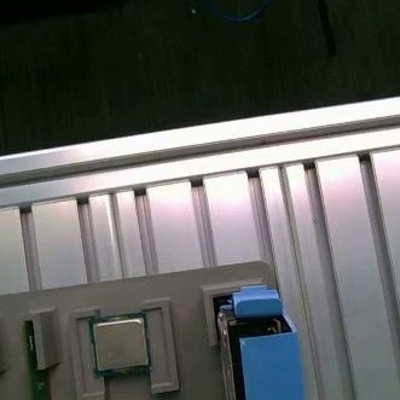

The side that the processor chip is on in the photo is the left.
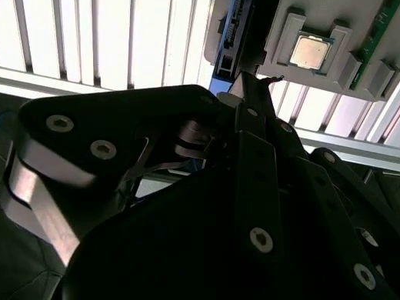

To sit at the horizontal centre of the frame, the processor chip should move left.
